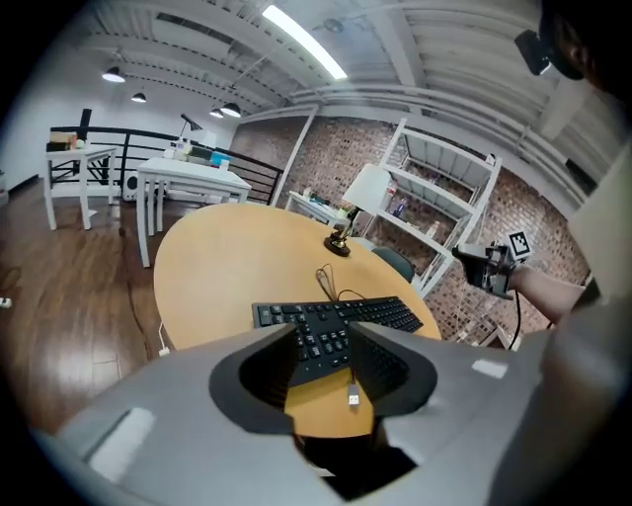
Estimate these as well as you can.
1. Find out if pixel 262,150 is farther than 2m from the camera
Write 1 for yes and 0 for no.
1
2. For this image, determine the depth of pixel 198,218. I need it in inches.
That's 15.4in.
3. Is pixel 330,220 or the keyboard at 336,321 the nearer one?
Pretty sure it's the keyboard at 336,321.
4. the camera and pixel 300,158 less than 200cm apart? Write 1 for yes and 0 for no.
0
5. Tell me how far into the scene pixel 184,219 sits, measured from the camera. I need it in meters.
0.348m.
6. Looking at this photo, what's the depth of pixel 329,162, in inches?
Close to 96.8in.
